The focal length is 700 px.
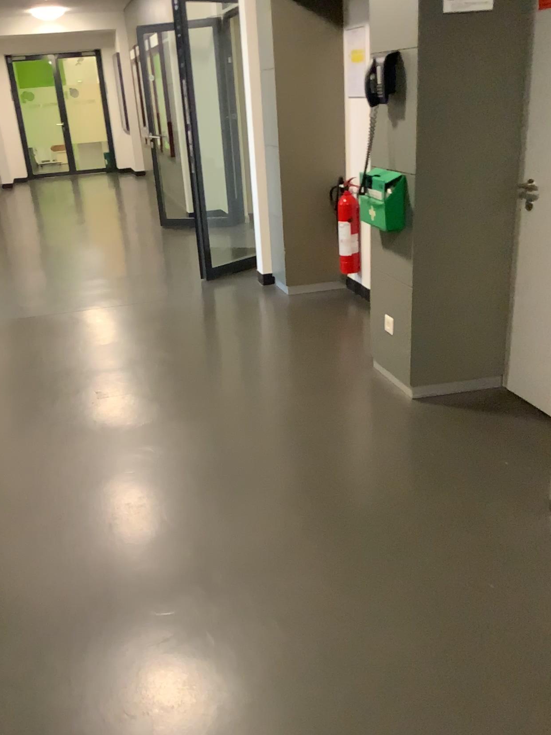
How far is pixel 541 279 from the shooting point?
3.16 metres

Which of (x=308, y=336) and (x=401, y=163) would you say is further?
(x=308, y=336)

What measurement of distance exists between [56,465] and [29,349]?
1.70 meters

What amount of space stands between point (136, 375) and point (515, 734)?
2841mm

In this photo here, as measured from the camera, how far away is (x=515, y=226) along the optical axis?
10.8 feet

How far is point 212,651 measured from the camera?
2003 millimetres

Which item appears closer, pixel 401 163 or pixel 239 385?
pixel 401 163

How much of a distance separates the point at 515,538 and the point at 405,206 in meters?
1.57

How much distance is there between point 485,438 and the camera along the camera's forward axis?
10.2 feet

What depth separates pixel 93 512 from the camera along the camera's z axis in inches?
108

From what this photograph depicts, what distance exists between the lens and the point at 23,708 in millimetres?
1845

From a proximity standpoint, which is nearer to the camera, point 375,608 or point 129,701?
point 129,701

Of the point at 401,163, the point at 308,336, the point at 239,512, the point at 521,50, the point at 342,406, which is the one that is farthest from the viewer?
the point at 308,336

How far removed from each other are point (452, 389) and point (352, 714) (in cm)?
204

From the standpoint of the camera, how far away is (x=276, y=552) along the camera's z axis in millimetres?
2433

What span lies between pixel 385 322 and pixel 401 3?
4.84 ft

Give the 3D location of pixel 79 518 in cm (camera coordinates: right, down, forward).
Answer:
(-76, 58, 269)

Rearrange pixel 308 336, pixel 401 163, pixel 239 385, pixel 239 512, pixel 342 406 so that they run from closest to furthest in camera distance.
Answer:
pixel 239 512
pixel 401 163
pixel 342 406
pixel 239 385
pixel 308 336

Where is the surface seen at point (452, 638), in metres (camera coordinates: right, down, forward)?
(0.50, 0.77, 2.00)

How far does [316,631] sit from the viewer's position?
2054mm

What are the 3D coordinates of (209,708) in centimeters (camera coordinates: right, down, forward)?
(-17, 89, 181)

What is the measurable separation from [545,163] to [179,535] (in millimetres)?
2137

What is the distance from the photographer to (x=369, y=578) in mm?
2268
